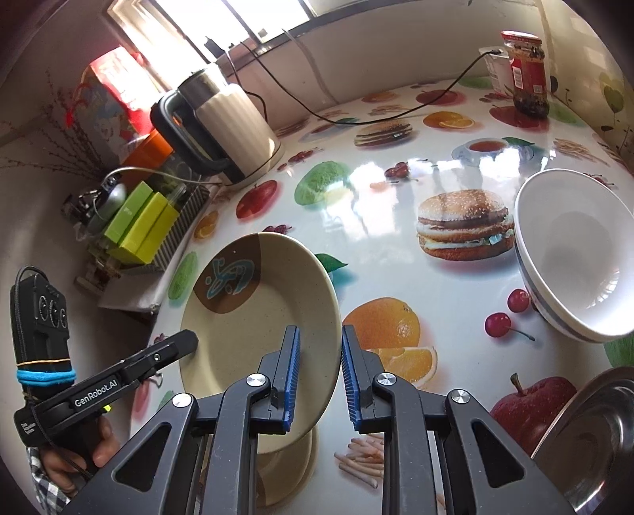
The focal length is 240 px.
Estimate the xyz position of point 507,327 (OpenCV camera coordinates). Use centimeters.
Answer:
(13.3, 4.1, 12.7)

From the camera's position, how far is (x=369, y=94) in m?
0.43

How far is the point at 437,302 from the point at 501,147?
22.0cm

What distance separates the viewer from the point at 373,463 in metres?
0.12

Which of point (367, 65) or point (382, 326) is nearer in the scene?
point (382, 326)

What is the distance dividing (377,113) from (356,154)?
0.14 m

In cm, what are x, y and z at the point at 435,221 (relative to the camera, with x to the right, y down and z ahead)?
(10.9, -4.4, 20.1)

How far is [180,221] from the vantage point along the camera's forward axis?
458mm

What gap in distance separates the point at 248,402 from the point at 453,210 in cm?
22.0

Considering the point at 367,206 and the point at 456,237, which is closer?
the point at 456,237

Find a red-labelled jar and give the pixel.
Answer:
(527, 75)

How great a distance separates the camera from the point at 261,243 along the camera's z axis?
165mm

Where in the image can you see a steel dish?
[587,444]

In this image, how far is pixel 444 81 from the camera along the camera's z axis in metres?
0.35

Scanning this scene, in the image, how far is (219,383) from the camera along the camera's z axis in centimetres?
15.4

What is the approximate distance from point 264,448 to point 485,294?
176 millimetres

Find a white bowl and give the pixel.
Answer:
(575, 254)

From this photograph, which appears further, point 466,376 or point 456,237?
point 456,237

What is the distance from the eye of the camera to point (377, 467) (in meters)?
0.12

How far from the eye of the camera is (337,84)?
1.420 feet
